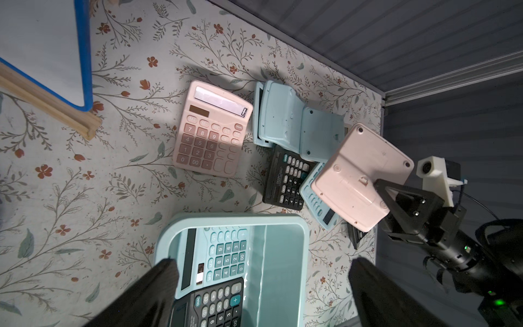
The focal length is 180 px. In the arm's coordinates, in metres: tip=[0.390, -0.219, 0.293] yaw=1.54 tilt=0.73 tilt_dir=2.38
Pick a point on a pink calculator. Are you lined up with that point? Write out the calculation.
Pink calculator: pixel (216, 112)
Going straight down, the gripper lands at: (201, 215)
Gap right in the image ≈ 0.051 m
Gap up in the image ≈ 0.149 m
Image right, in the arm's axes = (cos(yaw), sin(yaw)) = (cos(1.54), sin(1.54)) = (0.031, 1.000)
Image up, in the arm's axes = (-sin(yaw), cos(yaw)) = (-1.000, 0.031)
Move = gap right · image right + gap up · image up = 0.051 · (0.031, 1.000) + 0.149 · (-1.000, 0.031) = (-0.147, 0.056) m
New position = tip + move = (0.390, -0.219) + (-0.147, 0.056) = (0.243, -0.163) m
Length of the move = √((-0.147)² + 0.056²) = 0.157 m
Lined up (within 0.02 m)? 0.157 ≥ 0.02, so no
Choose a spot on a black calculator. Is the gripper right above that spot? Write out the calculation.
Black calculator: pixel (289, 169)
Going straight down, the gripper lands at: (201, 215)
Gap right in the image ≈ 0.226 m
Gap up in the image ≈ 0.052 m
Image right, in the arm's axes = (cos(yaw), sin(yaw)) = (cos(1.54), sin(1.54)) = (0.031, 1.000)
Image up, in the arm's axes = (-sin(yaw), cos(yaw)) = (-1.000, 0.031)
Move = gap right · image right + gap up · image up = 0.226 · (0.031, 1.000) + 0.052 · (-1.000, 0.031) = (-0.045, 0.228) m
New position = tip + move = (0.390, -0.219) + (-0.045, 0.228) = (0.345, 0.009) m
Length of the move = √((-0.045)² + 0.228²) = 0.232 m
Lined up (within 0.02 m)? 0.232 ≥ 0.02, so no
